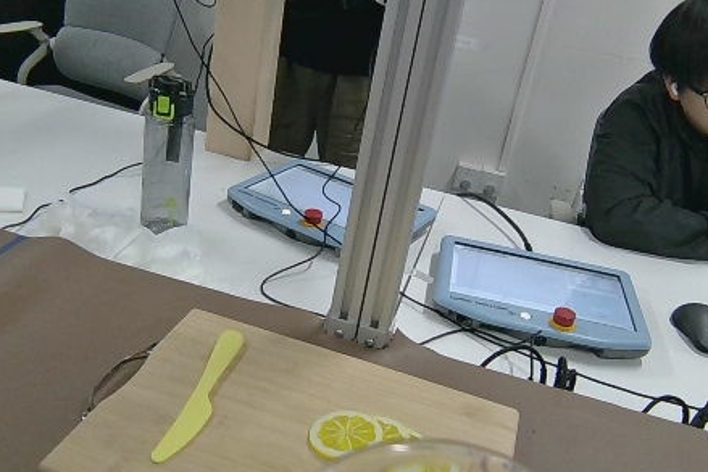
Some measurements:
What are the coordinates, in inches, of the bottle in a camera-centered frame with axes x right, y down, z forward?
(-10.1, -6.7, 39.5)

